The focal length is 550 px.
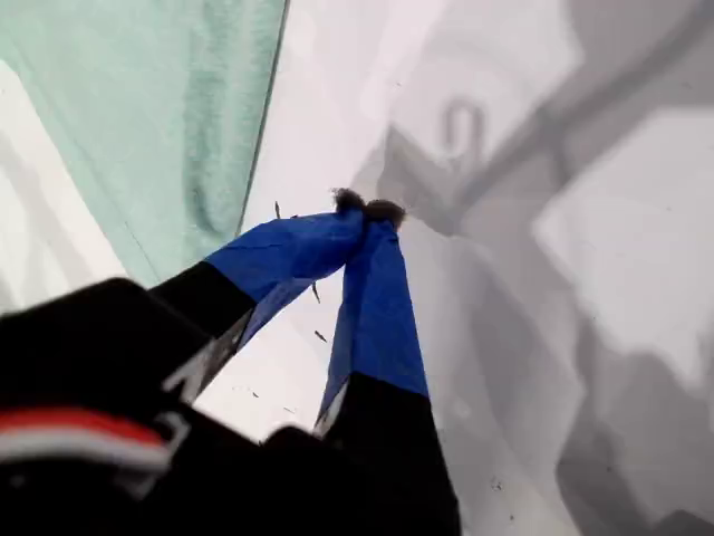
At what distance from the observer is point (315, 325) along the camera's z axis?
253 millimetres

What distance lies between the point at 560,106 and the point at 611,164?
0.076 feet

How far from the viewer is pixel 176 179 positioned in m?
0.300

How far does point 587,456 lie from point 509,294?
0.058 metres

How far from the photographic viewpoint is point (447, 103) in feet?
0.616

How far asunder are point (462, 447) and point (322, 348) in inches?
2.98

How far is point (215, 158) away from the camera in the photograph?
0.268 meters

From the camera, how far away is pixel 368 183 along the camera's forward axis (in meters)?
0.217

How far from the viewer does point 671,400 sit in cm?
16.1

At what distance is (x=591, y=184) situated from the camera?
163 mm

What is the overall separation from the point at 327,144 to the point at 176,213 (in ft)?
0.398

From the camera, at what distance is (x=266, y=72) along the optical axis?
238 millimetres

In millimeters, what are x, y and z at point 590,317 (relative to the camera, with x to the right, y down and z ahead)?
(74, 15, 171)

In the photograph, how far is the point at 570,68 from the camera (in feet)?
0.527

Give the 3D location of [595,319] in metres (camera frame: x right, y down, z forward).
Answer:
(0.075, 0.016, 0.171)

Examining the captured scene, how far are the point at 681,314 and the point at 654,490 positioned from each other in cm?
5.7

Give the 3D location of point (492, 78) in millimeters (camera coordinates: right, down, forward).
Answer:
(45, -61, 176)

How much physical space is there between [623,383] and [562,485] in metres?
0.045
